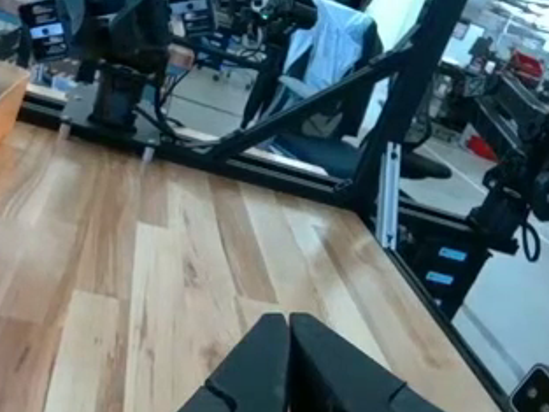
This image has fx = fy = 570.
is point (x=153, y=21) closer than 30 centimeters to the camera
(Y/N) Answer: N
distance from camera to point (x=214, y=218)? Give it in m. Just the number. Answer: 0.638
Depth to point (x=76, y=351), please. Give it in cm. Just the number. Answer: 35.8
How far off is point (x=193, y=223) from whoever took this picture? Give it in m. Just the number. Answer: 0.604
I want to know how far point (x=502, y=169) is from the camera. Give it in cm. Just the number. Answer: 88.6
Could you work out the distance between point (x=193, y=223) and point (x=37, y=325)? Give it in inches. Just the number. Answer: 10.0
